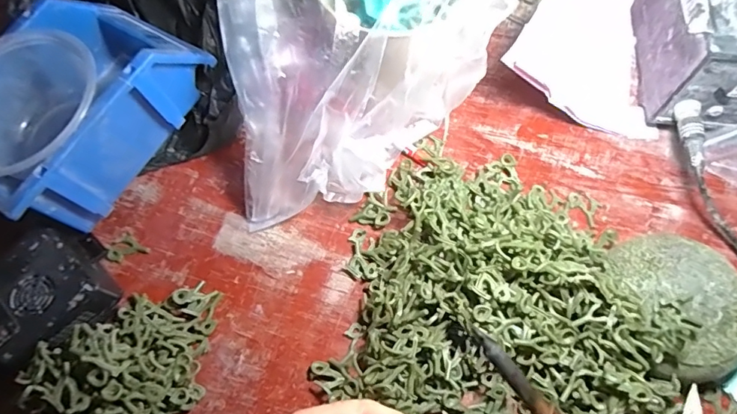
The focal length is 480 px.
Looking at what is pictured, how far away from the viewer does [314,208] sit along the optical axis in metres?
0.406

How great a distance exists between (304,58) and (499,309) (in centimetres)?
22.1

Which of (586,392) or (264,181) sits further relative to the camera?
(264,181)

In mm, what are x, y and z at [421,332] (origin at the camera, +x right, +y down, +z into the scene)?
(38, 91, 343)

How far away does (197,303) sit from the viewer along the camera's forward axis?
364 mm

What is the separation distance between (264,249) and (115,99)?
0.155 m

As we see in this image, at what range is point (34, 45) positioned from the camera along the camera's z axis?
1.147ft

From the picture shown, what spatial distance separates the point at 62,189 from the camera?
0.315 metres

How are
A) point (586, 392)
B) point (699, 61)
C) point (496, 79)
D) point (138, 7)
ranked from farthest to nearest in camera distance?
1. point (496, 79)
2. point (138, 7)
3. point (699, 61)
4. point (586, 392)

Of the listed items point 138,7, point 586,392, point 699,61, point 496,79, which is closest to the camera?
point 586,392

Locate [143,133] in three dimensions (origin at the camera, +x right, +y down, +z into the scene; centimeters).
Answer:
(-17.3, -5.6, 36.0)

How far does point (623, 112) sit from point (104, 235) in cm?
46.5

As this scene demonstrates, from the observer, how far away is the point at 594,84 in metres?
0.430

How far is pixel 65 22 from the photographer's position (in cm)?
37.1

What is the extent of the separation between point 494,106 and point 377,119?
14.5cm

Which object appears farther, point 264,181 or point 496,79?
point 496,79

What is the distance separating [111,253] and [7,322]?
3.41 inches

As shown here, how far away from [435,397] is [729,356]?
198 mm

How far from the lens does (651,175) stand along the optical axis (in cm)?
41.7

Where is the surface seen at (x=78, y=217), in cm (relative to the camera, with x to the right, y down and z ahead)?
(-21.8, 0.8, 35.0)

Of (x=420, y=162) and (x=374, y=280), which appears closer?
(x=374, y=280)

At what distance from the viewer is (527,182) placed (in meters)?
0.414

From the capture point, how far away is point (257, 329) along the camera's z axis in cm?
36.6
